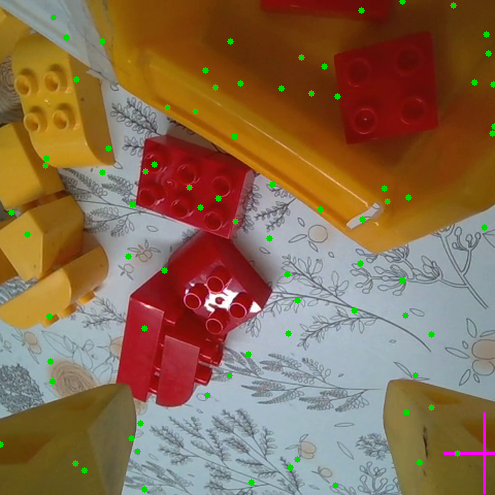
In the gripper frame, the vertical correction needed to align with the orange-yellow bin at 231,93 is 61 millimetres up.
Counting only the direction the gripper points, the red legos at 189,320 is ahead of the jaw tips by 95 millimetres.
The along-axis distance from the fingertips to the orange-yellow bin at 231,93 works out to 75 millimetres.
